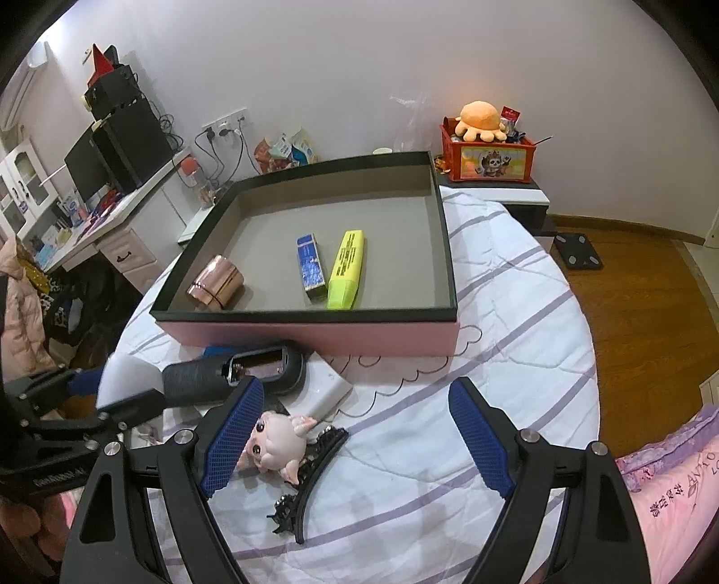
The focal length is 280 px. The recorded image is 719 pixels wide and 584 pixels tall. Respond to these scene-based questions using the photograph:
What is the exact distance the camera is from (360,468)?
16.7 centimetres

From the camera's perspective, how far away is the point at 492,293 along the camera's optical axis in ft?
0.737

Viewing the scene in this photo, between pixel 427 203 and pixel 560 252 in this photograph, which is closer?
pixel 427 203

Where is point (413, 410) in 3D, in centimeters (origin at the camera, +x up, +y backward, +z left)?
(-7.3, -18.4, -4.2)

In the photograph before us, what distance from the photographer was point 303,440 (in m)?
0.167

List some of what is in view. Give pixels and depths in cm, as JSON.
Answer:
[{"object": "red toy crate", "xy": [488, 155], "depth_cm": 77.8}, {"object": "small doll", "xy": [277, 443], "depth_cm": 15.6}, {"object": "box", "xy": [310, 335], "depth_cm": 20.4}, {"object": "desk", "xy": [122, 225], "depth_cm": 73.6}, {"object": "black hair clip", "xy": [310, 476], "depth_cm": 16.2}, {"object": "white block", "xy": [326, 393], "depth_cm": 18.9}]

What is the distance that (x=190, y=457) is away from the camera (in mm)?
64

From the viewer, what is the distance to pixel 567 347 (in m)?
0.178

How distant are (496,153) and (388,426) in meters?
0.972

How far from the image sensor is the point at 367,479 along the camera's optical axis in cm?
16.1

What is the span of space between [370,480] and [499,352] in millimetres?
134

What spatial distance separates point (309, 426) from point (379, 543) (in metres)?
0.095

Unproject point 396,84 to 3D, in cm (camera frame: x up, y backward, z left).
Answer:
(84.0, -78.1, -15.7)

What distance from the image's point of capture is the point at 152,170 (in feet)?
2.771

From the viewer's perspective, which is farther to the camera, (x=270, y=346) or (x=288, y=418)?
(x=270, y=346)

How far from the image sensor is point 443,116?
0.861m

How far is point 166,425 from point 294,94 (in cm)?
115.0

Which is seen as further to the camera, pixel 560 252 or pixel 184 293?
pixel 560 252
